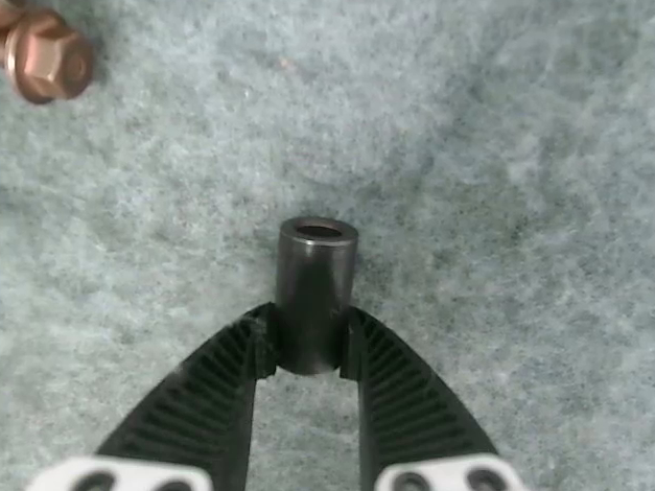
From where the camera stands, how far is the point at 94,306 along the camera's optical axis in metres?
0.13

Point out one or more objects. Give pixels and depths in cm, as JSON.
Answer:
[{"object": "black sleeve", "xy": [318, 290], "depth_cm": 10.8}]

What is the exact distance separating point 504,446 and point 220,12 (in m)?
0.14

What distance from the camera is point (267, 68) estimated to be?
11.5 centimetres

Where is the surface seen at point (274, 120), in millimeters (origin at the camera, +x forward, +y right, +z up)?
(117, -13, 31)

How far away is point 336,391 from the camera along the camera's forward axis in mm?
132

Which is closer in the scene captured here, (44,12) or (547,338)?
(44,12)

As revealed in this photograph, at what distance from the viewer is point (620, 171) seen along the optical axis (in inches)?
4.71

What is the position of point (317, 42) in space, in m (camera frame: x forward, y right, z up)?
(0.114, -0.002, 0.049)

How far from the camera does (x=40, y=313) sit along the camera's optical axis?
128mm

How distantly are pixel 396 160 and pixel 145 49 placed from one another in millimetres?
66

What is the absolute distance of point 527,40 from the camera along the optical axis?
11.3 cm

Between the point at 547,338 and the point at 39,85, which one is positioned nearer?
the point at 39,85

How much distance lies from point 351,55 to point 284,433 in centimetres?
10.3

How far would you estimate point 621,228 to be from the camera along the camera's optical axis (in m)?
0.12

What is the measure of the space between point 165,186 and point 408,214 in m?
0.06

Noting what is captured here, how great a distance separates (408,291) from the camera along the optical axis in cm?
12.7
